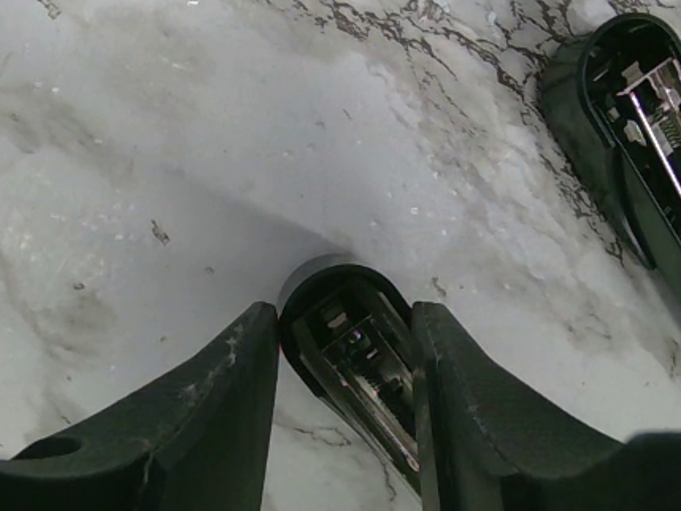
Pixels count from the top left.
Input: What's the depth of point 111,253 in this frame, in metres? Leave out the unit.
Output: 0.16
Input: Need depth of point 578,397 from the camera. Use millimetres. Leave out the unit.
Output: 192
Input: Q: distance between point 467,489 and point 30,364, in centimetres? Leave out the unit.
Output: 13
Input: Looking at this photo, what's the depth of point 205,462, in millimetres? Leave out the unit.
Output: 79
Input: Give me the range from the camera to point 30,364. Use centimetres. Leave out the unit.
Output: 17
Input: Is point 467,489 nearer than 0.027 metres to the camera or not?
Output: No.
